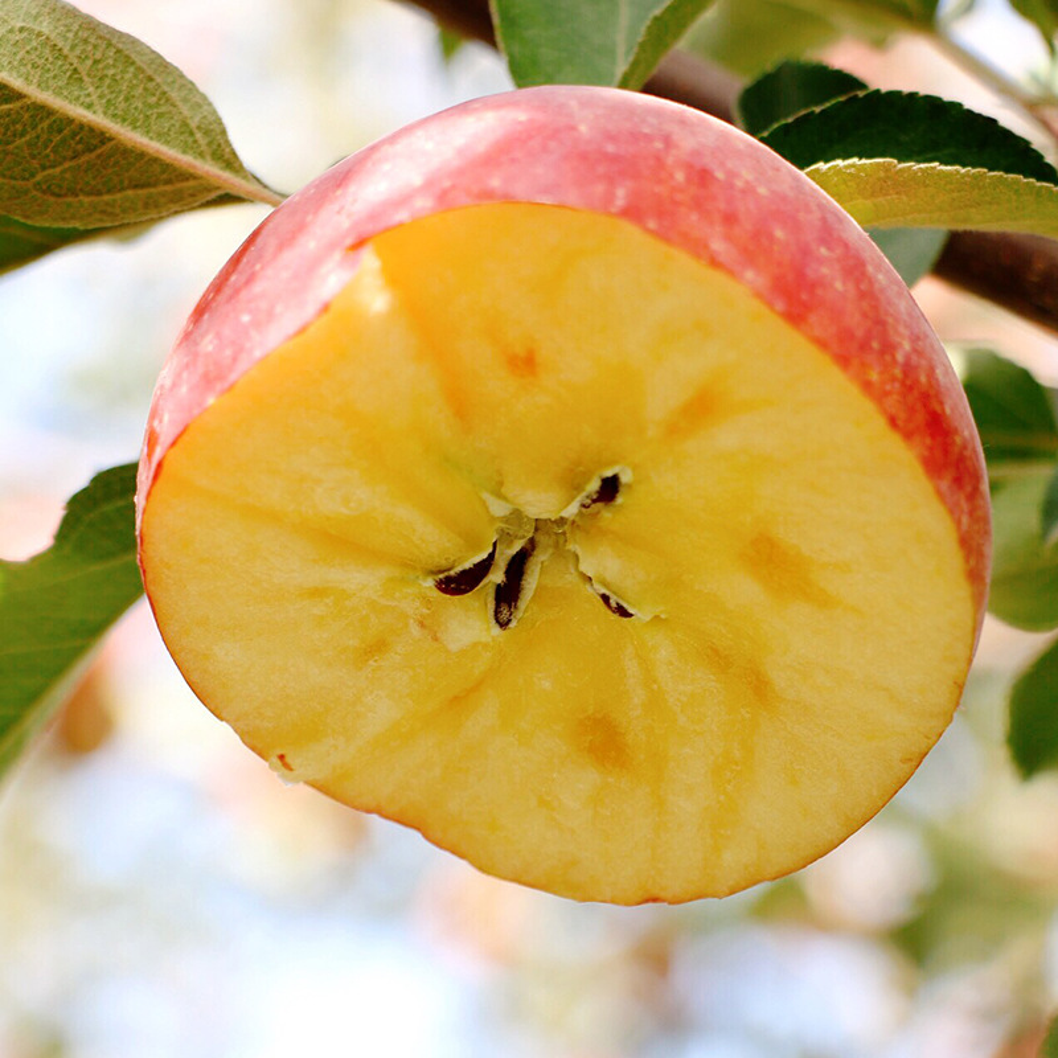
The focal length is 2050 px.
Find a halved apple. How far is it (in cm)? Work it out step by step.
Location: (574, 497)
Edges: (197, 319), (958, 689)
Apparent span = √((958 − 197)² + (689 − 319)²) = 846 px
Real span ≈ 7.4 cm
Depth = focal length × real span / apparent span = 2050 × 7.4 / 846 = 17.9 cm
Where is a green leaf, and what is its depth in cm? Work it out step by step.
Location: (792, 93)
Edges: (738, 111), (853, 74)
Apparent span = √((853 − 738)² + (111 − 74)²) = 121 px
Real span ≈ 1.4 cm
Depth = focal length × real span / apparent span = 2050 × 1.4 / 121 = 23.7 cm
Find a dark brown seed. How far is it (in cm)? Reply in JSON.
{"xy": [511, 586], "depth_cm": 19.1}
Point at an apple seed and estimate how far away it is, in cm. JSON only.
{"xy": [466, 575], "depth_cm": 18.9}
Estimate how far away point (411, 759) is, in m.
0.202
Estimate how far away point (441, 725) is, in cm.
20.0
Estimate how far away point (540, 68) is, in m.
0.230
